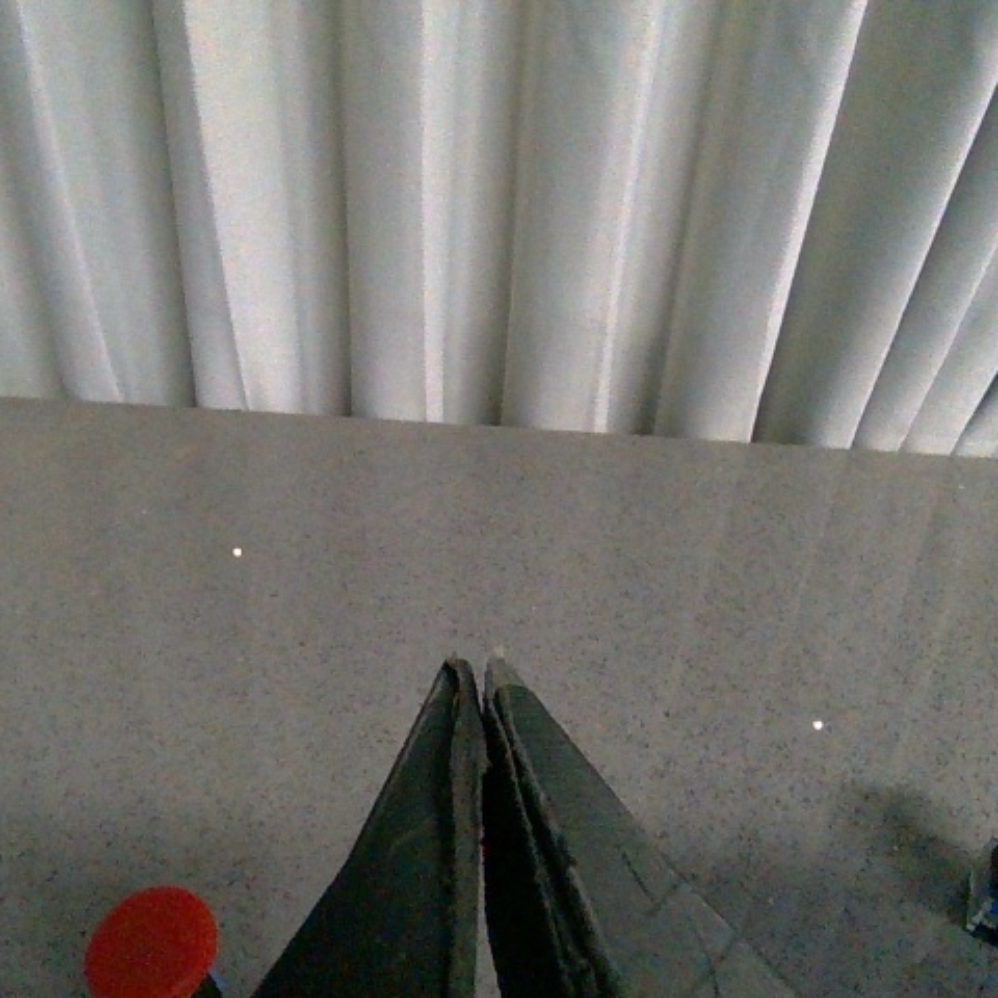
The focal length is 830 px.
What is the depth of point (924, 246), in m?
0.568
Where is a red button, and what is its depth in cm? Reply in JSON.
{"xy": [150, 942], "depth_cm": 22.8}
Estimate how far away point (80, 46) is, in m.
0.557
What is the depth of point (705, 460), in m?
0.669
